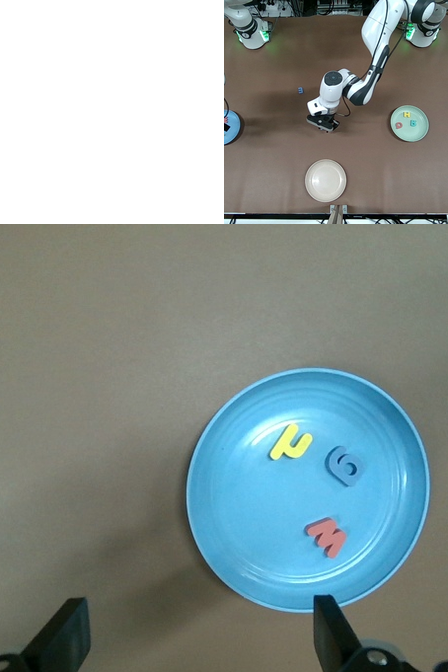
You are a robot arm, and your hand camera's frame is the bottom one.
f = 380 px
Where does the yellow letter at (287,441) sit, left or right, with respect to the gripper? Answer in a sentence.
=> To center on the yellow letter at (287,441), the arm must translate right.
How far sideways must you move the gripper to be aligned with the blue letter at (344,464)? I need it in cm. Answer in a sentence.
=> Lining my fingers up with the blue letter at (344,464) takes a sideways move of 11.0 centimetres right.
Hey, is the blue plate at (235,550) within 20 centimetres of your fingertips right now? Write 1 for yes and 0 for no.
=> 1
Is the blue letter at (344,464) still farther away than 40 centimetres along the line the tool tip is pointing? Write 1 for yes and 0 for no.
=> 0
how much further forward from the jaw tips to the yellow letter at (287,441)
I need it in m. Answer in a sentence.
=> In the pointing direction, the distance still to close between the jaws and the yellow letter at (287,441) is 0.153 metres.
